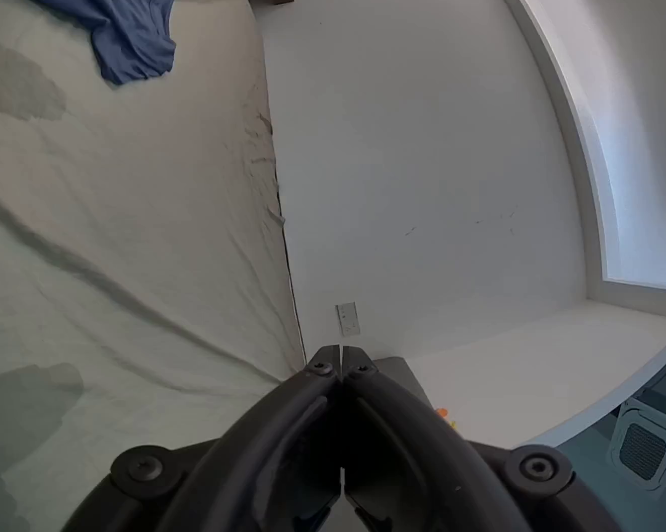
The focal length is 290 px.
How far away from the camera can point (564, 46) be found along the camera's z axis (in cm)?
126.7

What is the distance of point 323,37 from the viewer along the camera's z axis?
1.43 metres

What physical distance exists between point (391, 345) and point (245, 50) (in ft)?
5.08

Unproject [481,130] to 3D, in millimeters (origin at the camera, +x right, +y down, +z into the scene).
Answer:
(894, -794, 1430)

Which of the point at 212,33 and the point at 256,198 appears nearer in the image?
the point at 212,33

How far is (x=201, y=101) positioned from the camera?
1.767 ft

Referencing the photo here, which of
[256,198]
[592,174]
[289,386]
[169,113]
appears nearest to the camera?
[289,386]

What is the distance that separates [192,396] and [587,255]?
2.15 meters

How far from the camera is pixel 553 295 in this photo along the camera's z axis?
1.42 meters

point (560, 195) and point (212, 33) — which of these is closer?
point (212, 33)

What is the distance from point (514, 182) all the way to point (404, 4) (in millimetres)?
1496

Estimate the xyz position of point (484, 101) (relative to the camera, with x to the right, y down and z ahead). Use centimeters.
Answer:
(95.6, -100.9, 142.4)

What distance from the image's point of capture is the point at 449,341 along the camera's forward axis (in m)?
1.45

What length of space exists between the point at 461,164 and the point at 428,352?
106.3 cm

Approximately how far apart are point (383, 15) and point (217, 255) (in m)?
1.95

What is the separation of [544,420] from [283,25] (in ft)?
8.44

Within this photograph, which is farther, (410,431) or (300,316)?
(300,316)

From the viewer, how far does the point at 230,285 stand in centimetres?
69.2

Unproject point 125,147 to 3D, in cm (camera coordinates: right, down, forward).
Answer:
(-29.3, -15.4, 30.7)

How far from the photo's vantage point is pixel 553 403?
866 millimetres

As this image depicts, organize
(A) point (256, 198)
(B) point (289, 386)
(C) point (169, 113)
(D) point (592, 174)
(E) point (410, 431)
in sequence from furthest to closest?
(D) point (592, 174) → (A) point (256, 198) → (C) point (169, 113) → (B) point (289, 386) → (E) point (410, 431)

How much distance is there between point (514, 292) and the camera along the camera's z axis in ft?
4.70

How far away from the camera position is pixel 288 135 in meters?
1.45
